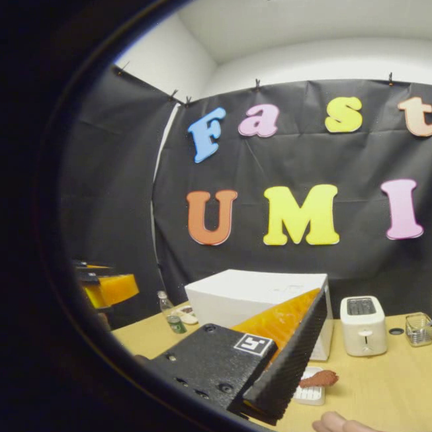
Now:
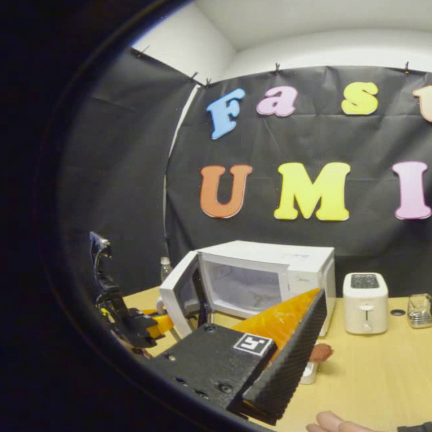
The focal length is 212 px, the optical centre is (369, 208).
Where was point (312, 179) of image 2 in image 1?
[299, 203]
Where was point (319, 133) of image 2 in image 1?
[303, 153]
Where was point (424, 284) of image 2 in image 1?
[420, 303]
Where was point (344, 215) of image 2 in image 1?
[334, 238]
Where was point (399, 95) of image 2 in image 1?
[384, 109]
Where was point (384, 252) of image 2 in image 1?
[377, 273]
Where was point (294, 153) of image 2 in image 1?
[279, 176]
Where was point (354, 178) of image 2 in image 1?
[342, 200]
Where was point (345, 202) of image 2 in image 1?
[335, 225]
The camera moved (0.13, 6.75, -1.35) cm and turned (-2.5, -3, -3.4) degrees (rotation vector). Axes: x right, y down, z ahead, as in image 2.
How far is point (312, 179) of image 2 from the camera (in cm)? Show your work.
In image 1: (299, 203)
Lens distortion: too large to triangulate
Depth by eye ≈ 98.7 cm
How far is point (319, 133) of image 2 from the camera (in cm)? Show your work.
In image 1: (303, 153)
Lens distortion: too large to triangulate
Depth by eye ≈ 101.6 cm
